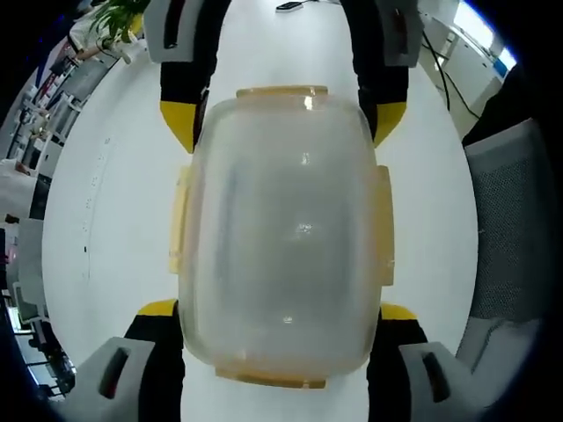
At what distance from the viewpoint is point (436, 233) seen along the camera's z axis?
0.143 metres

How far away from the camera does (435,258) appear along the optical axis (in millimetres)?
139

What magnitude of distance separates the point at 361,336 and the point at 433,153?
0.709 feet

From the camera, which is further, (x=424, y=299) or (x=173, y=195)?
(x=173, y=195)

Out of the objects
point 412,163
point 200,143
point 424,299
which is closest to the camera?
point 200,143

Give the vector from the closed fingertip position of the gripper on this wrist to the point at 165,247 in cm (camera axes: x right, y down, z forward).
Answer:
(-12.1, -1.7, 4.9)

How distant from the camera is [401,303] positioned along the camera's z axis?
137mm

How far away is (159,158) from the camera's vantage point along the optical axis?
19.7cm

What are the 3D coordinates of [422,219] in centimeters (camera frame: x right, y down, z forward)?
(14.5, 0.3, 14.8)

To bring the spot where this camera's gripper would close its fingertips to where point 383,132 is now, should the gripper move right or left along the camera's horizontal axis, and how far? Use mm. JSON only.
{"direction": "right", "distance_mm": 65}

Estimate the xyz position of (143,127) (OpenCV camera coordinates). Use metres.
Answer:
(-0.221, -0.145, 0.217)

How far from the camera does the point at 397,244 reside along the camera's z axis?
5.83 inches

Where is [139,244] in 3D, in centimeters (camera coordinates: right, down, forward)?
(-17.1, 3.4, 17.8)

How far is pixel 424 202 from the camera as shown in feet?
0.495

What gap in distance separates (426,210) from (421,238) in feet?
0.100

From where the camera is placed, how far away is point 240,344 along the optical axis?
0.082 metres

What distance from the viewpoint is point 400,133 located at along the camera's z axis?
0.548 ft

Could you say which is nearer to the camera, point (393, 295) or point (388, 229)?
point (388, 229)

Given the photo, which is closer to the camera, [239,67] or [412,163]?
[412,163]

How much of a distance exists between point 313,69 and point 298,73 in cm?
2.5

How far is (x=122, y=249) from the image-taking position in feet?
0.595

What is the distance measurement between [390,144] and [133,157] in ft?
1.132

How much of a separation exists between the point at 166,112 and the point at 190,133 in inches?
0.80

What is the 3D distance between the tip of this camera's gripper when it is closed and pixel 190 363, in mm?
157

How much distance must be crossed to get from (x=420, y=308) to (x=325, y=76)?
0.302 m

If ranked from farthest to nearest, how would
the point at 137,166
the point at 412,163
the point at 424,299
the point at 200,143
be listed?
the point at 137,166
the point at 412,163
the point at 424,299
the point at 200,143

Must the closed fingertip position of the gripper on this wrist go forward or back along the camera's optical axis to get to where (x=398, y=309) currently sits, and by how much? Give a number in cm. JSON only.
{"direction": "back", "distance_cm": 4.5}
